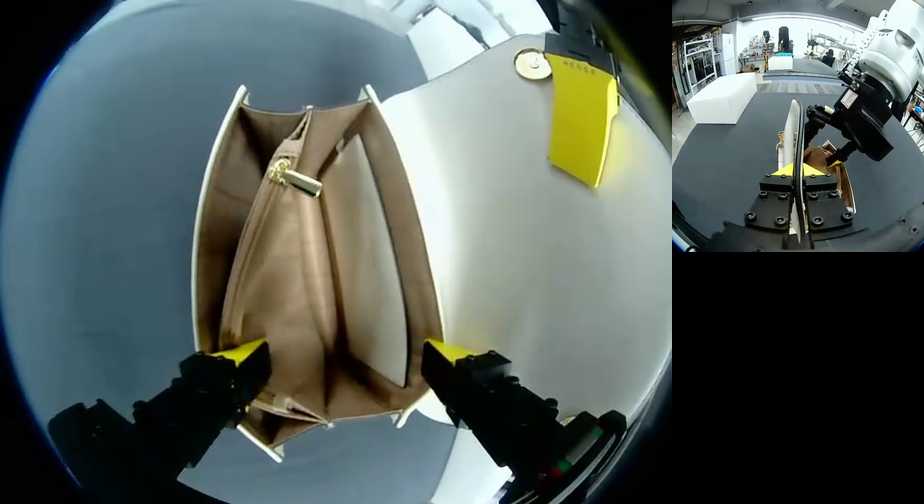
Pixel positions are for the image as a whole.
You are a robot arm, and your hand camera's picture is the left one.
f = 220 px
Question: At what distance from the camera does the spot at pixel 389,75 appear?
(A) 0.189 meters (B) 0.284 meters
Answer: (B) 0.284 meters

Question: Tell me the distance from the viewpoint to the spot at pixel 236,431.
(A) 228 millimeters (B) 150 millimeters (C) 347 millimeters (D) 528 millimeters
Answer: (B) 150 millimeters

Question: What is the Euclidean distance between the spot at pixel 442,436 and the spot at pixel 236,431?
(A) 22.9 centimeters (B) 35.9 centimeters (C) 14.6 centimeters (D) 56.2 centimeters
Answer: (B) 35.9 centimeters

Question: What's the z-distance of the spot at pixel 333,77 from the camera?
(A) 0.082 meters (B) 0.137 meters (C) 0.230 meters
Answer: (C) 0.230 meters

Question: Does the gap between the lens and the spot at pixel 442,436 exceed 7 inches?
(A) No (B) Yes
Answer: (B) Yes

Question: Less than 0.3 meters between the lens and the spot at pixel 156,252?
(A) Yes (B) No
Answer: (A) Yes

